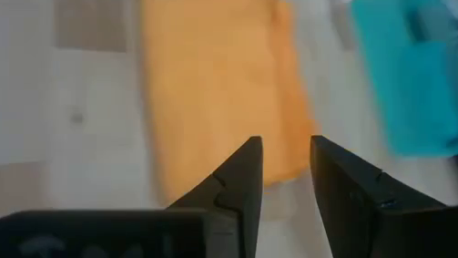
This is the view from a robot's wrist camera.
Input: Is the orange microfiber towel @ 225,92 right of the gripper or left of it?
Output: Left.
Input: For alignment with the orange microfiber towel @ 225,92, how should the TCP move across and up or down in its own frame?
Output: Left 3.9 cm and down 3.4 cm.
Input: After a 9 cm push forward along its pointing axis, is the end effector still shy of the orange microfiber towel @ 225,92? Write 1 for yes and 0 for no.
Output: 1
